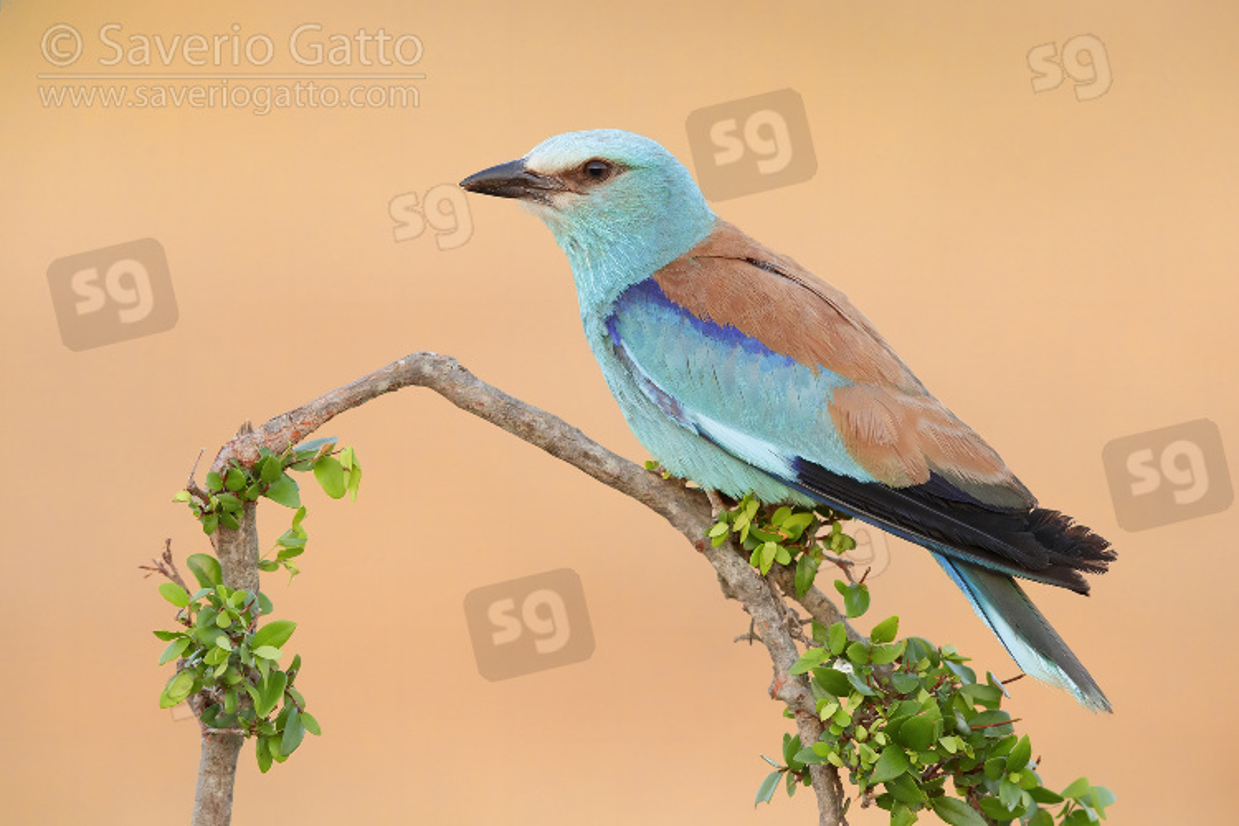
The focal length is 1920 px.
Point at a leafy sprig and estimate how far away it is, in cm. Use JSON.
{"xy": [235, 613], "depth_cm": 63.4}
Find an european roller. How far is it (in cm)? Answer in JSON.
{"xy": [788, 387], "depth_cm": 67.5}
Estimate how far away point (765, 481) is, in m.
0.675
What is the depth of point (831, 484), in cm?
65.8
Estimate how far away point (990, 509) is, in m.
0.651
